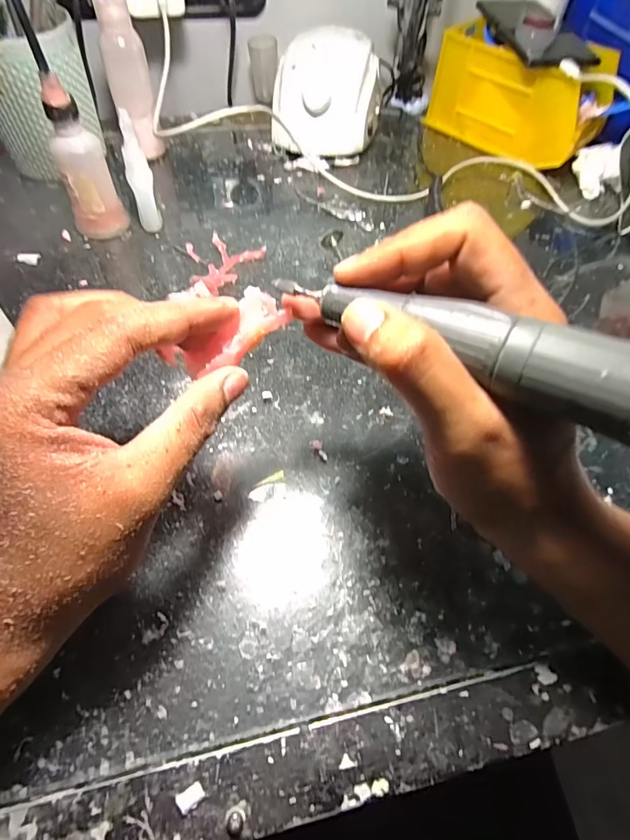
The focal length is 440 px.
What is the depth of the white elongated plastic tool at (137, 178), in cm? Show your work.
Edges: (124, 109), (152, 234)
Physical size parallel to the image plane: about 10.3 cm
Apparent size = sqrt((152 - 124)^2 + (234 - 109)^2) = 128 px
Distance from the camera = focal length * physical size / apparent size = 440 * 10.3 / 128 = 35.4 cm
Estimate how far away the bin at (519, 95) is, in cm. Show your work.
Edges: (440, 47), (600, 132)
Physical size parallel to the image plane: about 19.6 cm
Apparent size = sqrt((600 - 440)^2 + (132 - 47)^2) = 181 px
Distance from the camera = focal length * physical size / apparent size = 440 * 19.6 / 181 = 47.6 cm
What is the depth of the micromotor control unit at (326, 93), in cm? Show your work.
Edges: (327, 25), (328, 159)
Physical size parallel to the image plane: about 14.0 cm
Apparent size = sqrt((328 - 327)^2 + (159 - 25)^2) = 134 px
Distance from the camera = focal length * physical size / apparent size = 440 * 14.0 / 134 = 46.0 cm
